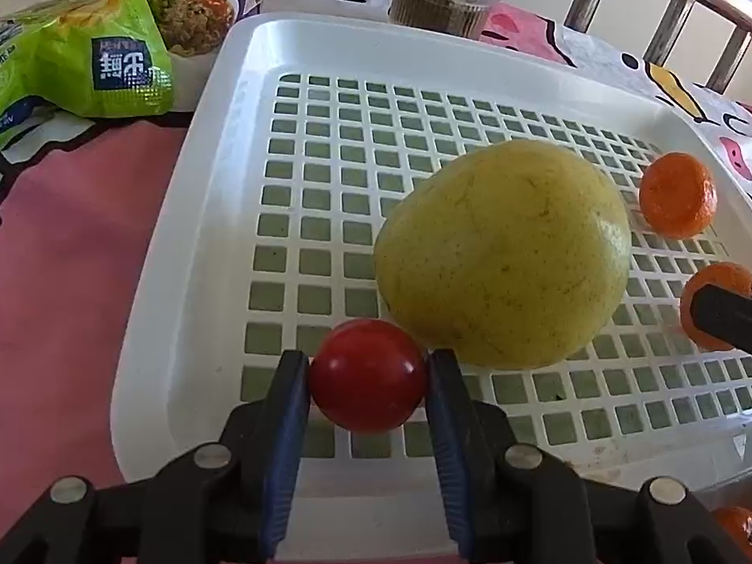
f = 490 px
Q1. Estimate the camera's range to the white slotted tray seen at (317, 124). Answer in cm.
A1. Maybe 22.4 centimetres.

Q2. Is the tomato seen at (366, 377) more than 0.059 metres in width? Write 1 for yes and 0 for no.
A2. 0

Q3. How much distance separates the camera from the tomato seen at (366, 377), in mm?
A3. The depth is 112 millimetres.

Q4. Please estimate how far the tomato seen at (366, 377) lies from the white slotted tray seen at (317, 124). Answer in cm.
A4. 14.4 centimetres or so.

